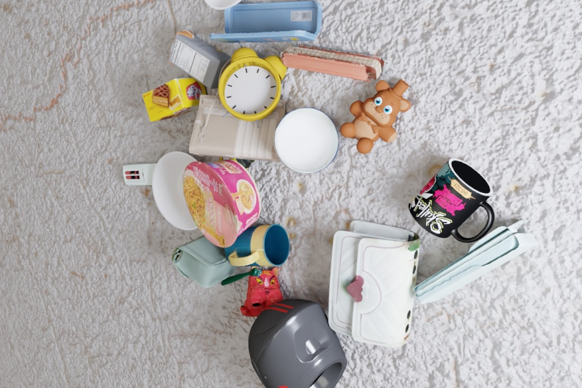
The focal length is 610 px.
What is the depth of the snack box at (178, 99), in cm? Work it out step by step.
Edge pixels: (147, 111), (204, 86)
Physical size ≈ 12.9 cm
Size in the image = √((204 - 147)² + (111 - 86)²) = 62 px
Distance from the camera = focal length × physical size / size in the image = 610 × 12.9 / 62 = 126.9 cm
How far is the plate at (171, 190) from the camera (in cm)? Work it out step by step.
Edge pixels: (178, 151), (179, 229)
Physical size ≈ 17.1 cm
Size in the image = √((179 - 178)² + (229 - 151)²) = 78 px
Distance from the camera = focal length × physical size / size in the image = 610 × 17.1 / 78 = 133.7 cm
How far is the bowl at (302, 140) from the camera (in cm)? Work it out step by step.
Edge pixels: (306, 107), (306, 173)
Physical size ≈ 11.9 cm
Size in the image = 173 - 107 = 66 px
Distance from the camera = focal length × physical size / size in the image = 610 × 11.9 / 66 = 110.0 cm
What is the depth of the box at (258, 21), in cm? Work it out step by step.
Edge pixels: (210, 34), (319, 32)
Physical size ≈ 19.8 cm
Size in the image = √((319 - 210)² + (34 - 32)²) = 109 px
Distance from the camera = focal length × physical size / size in the image = 610 × 19.8 / 109 = 110.8 cm
